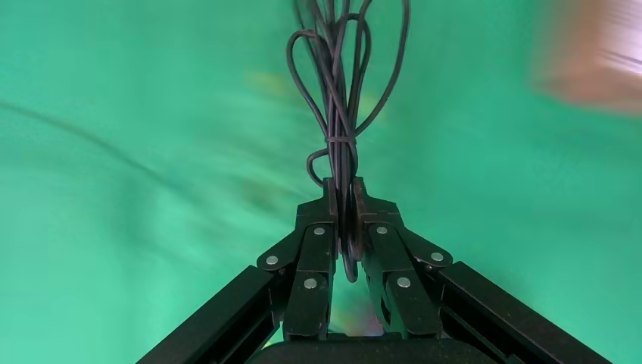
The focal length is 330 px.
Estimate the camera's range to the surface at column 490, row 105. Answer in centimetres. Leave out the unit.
24.3

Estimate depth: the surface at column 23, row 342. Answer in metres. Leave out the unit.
0.176

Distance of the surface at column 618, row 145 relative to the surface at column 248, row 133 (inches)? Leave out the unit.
12.6

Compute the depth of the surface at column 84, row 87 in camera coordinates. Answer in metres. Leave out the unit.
0.165

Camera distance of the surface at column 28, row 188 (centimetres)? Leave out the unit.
16.5

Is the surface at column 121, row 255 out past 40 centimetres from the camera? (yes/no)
no

